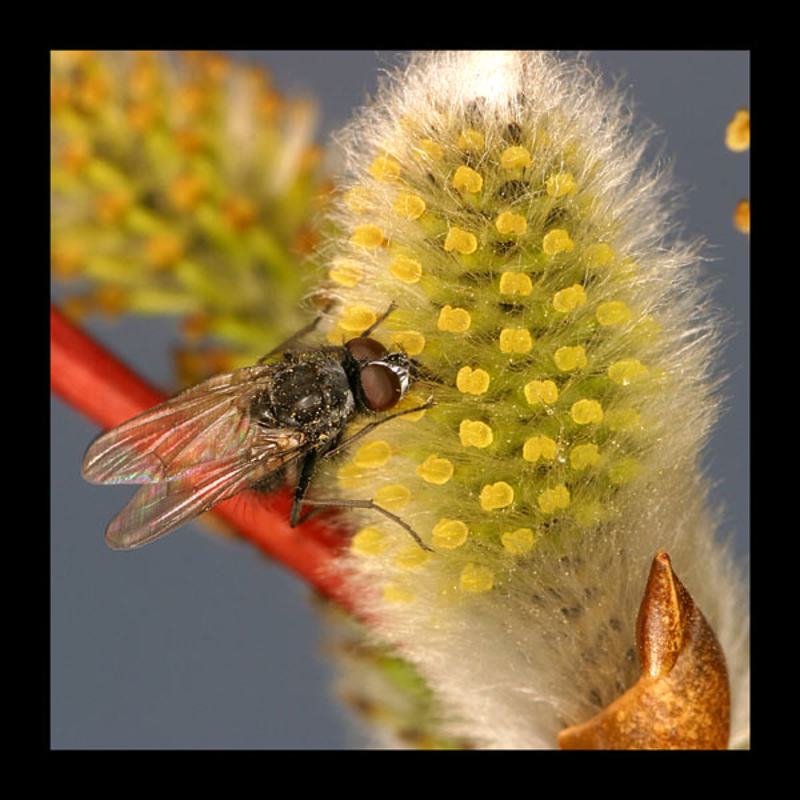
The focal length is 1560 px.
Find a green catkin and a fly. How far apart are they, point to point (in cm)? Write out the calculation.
Green catkin: at (523, 388), depth ≈ 3.3 cm
Fly: at (248, 435), depth ≈ 3.6 cm
Difference across the image ≈ 0.6 cm
Depth difference = 3.6 - 3.3 = 0.3 cm
Total distance = sqrt(difference across the image^2 + depth difference^2) = sqrt(0.6^2 + 0.3^2) = 0.7 cm
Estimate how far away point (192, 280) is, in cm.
4.6
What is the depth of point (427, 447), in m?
0.034
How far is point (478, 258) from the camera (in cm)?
3.3
